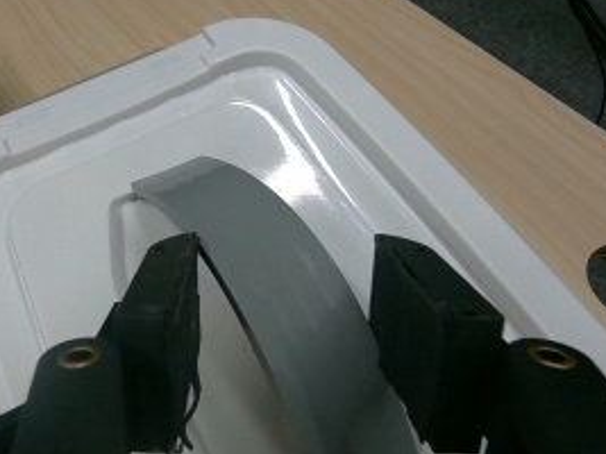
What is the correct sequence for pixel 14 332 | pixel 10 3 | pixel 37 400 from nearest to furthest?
pixel 37 400 < pixel 14 332 < pixel 10 3

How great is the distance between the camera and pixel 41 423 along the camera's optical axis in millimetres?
52

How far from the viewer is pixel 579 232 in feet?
1.039

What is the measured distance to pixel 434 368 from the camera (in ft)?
0.258

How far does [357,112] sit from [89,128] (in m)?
0.123

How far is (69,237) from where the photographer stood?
0.197m

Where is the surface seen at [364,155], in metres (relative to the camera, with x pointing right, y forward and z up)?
(0.027, 0.229, 0.032)

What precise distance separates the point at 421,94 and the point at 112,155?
0.233 m

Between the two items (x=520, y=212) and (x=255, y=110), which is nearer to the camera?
(x=255, y=110)

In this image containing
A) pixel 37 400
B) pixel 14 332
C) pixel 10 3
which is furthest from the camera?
pixel 10 3

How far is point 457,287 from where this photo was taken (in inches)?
3.33

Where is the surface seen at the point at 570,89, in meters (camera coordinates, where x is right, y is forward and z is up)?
(0.637, 1.274, 0.329)

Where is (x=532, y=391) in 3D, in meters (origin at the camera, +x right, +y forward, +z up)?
(0.029, 0.065, -0.021)

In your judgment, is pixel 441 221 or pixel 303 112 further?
pixel 303 112

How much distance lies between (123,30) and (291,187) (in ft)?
0.827

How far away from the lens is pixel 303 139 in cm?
23.3

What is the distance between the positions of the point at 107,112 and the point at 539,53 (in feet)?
4.448

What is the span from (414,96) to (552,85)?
1082mm

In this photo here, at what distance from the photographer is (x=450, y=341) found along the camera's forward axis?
0.076 m

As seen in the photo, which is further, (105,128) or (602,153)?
(602,153)

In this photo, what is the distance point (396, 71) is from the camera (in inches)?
14.77

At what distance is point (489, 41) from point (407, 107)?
1.134 m

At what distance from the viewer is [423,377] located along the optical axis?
8.2 cm
